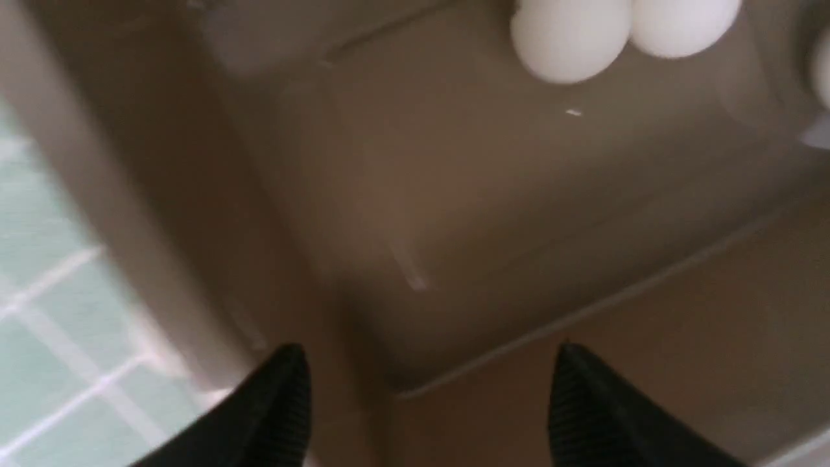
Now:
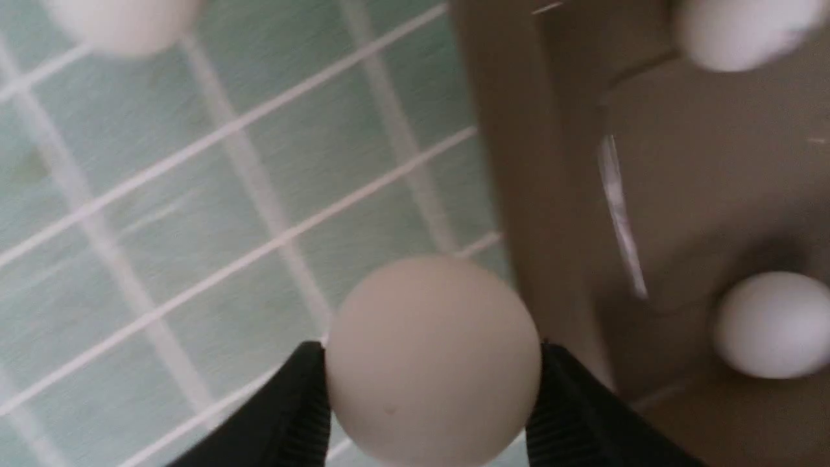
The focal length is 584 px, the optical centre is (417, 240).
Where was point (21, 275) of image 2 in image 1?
out of view
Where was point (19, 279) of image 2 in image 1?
out of view
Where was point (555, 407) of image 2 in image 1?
on the gripper
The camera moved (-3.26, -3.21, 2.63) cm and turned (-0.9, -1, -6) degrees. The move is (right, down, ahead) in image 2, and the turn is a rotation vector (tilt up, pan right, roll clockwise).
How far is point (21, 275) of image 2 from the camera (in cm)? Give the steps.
Same point in image 1: out of view, so can't triangulate
Depth by eye ≈ 17.2 cm
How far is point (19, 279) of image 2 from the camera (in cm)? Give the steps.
Same point in image 1: out of view, so can't triangulate
Depth by eye ≈ 17.2 cm
